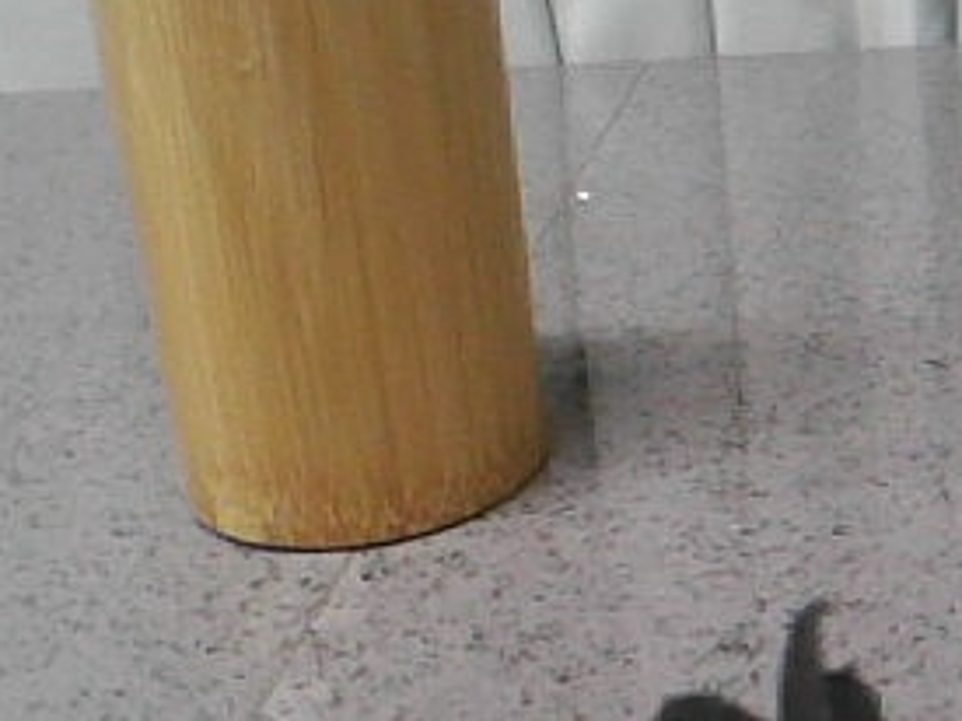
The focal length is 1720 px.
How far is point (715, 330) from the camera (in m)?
0.46
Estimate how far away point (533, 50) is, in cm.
78.1
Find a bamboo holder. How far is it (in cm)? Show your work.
Position in the image: (320, 201)
Edge pixels: (141, 229), (515, 182)
Size in the image = sqrt((515 - 141)**2 + (229 - 182)**2) = 377 px
Real size ~ 7.5 cm
Distance from the camera = focal length * real size / size in the image = 1720 * 7.5 / 377 = 34.2 cm
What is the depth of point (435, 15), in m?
0.34
